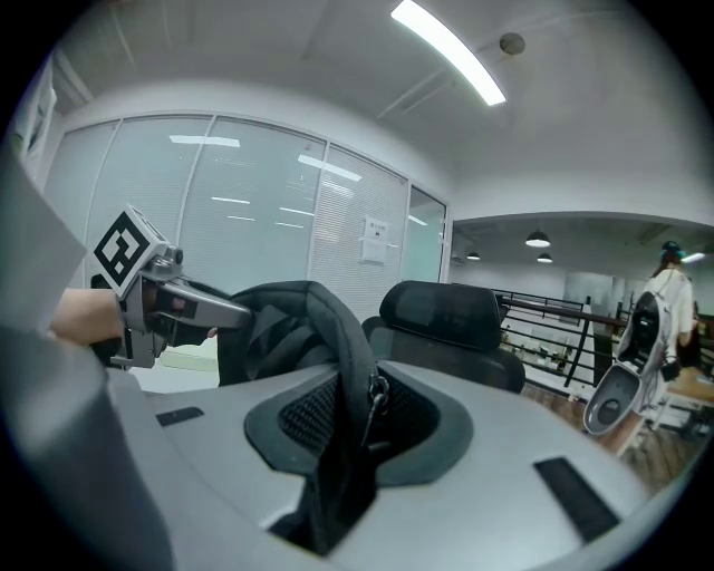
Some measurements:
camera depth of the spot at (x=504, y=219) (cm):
187
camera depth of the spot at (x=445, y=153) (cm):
220
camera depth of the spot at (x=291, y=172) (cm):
125
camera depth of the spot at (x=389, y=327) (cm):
56
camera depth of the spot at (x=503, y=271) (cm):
374
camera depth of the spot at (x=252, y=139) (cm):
103
